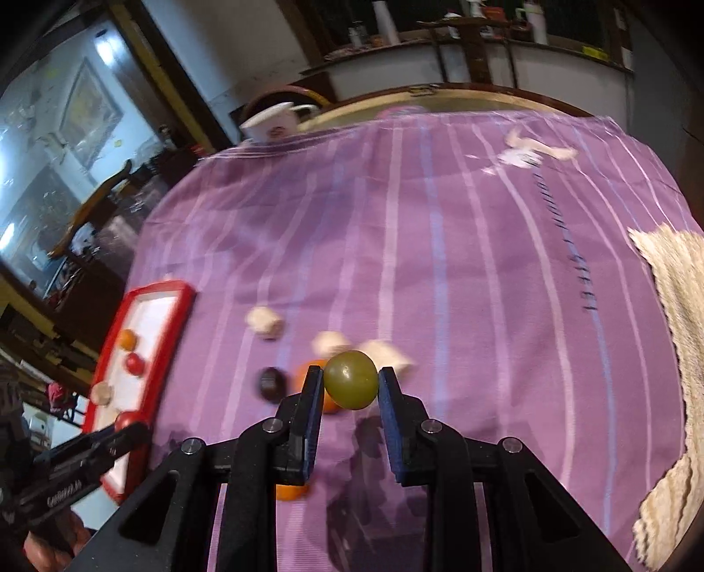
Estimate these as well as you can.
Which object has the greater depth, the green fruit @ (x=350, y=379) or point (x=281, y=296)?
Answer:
Point (x=281, y=296)
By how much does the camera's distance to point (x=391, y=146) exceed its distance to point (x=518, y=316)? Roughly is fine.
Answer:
7 in
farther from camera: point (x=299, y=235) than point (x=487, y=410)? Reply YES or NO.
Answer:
YES
